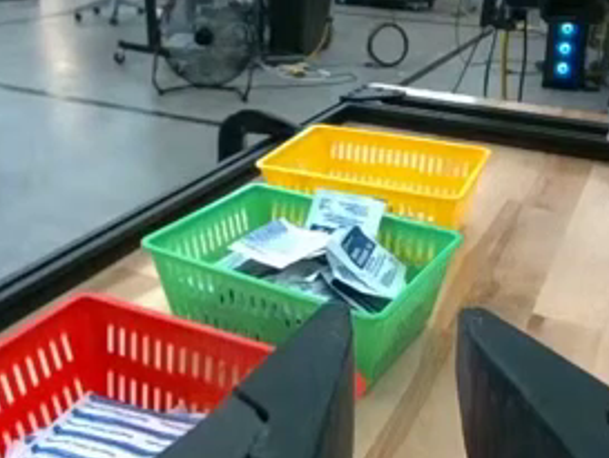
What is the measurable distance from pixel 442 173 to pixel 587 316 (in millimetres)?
151

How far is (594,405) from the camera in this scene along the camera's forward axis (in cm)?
7.3

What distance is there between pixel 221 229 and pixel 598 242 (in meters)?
0.224

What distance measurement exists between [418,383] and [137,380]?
12.5 centimetres

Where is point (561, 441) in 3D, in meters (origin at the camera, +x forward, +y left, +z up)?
(0.067, -0.024, -0.020)

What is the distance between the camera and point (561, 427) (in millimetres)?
68

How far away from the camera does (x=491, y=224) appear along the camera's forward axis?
45.0 cm

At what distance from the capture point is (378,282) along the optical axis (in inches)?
13.87

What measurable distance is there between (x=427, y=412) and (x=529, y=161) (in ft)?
0.896

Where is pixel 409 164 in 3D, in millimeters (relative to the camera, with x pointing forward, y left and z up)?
(489, -72, 44)

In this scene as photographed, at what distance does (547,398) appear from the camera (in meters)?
0.075

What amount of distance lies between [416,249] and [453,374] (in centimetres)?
7.0

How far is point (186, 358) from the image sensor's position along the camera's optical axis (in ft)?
1.017

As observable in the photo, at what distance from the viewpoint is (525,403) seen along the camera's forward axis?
0.249 ft

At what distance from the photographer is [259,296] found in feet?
1.045

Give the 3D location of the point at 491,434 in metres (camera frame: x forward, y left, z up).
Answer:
(0.087, -0.023, -0.025)

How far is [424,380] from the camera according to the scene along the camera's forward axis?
0.331 meters
